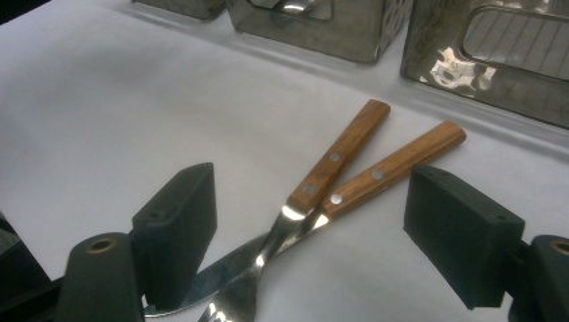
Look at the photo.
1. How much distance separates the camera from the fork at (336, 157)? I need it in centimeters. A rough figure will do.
17 centimeters.
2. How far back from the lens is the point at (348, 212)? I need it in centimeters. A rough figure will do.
16 centimeters.
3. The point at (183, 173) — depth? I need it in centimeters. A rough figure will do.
9 centimeters.
